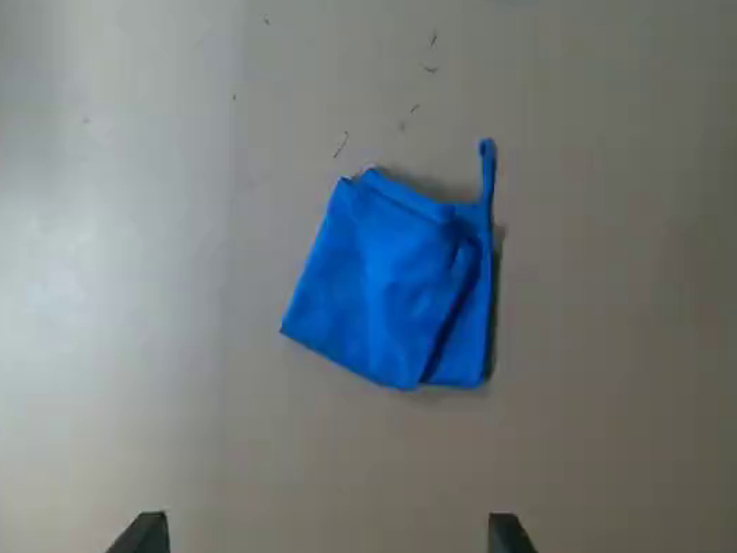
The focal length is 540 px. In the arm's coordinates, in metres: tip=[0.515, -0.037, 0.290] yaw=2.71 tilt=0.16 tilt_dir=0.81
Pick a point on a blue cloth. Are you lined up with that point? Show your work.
Blue cloth: pixel (395, 282)
Going straight down, the gripper lands at: (370, 306)
Offset right in the picture ≈ 0.019 m
Offset up in the picture ≈ 0.020 m
Picture right, in the arm's axes = (cos(yaw), sin(yaw)) = (cos(2.71), sin(2.71)) = (-0.908, 0.418)
Picture up, in the arm's axes = (-sin(yaw), cos(yaw)) = (-0.418, -0.908)
Move = offset right × picture right + offset up × picture up = 0.019 × (-0.908, 0.418) + 0.020 × (-0.418, -0.908) = (-0.026, -0.010) m
Target = tip + move = (0.515, -0.037) + (-0.026, -0.010) = (0.489, -0.047) m
Distance to move = √((-0.026)² + (-0.010)²) = 0.028 m
Lined up (within 0.02 m)? 0.028 ≥ 0.02, so no
